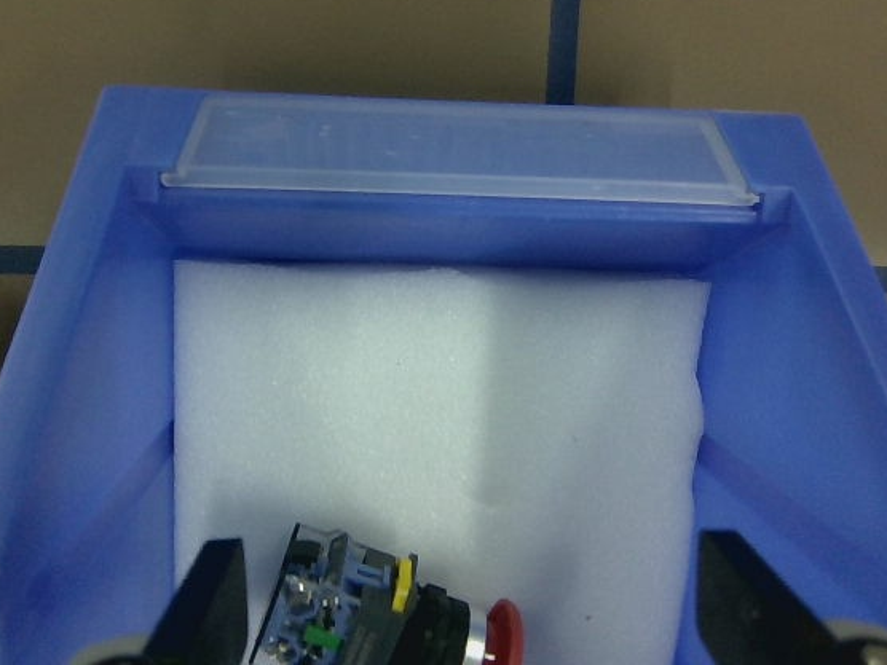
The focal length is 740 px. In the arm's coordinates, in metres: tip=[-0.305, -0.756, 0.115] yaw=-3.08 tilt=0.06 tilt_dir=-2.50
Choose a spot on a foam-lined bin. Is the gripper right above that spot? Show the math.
Foam-lined bin: at (55, 554)
Spot straight below the gripper: (436, 441)
Gap right in the image ≈ -0.086 m
Gap up in the image ≈ 0.004 m
Image right, in the arm's axes = (cos(yaw), sin(yaw)) = (cos(-3.08), sin(-3.08)) = (-0.998, -0.062)
Image up, in the arm's axes = (-sin(yaw), cos(yaw)) = (0.062, -0.998)
Move = gap right × image right + gap up × image up = -0.086 × (-0.998, -0.062) + 0.004 × (0.062, -0.998) = (0.086, 0.001) m
Target = tip + move = (-0.305, -0.756) + (0.086, 0.001) = (-0.219, -0.755) m
Distance to move = √(0.086² + 0.001²) = 0.086 m
Lined up (within 0.02 m)? 0.086 ≥ 0.02, so no
